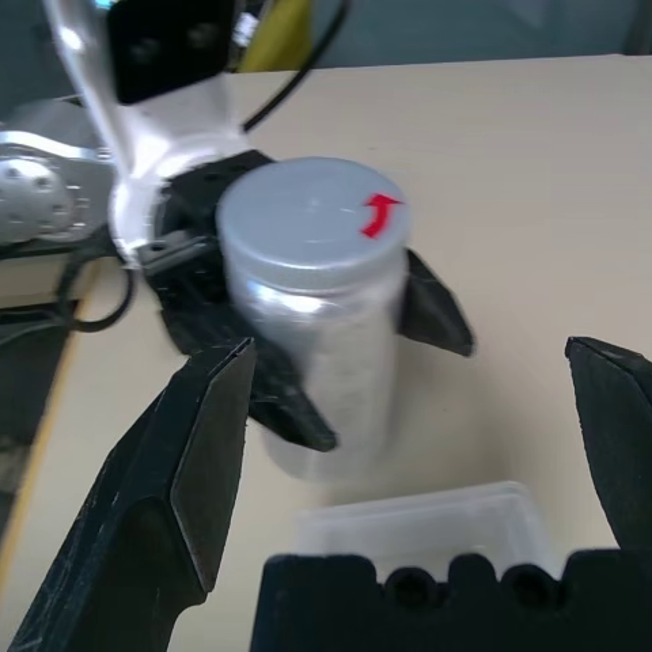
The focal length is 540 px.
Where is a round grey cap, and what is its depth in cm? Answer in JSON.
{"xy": [315, 223], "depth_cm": 14.2}
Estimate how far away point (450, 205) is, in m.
0.455
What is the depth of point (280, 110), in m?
0.604
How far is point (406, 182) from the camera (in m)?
0.486
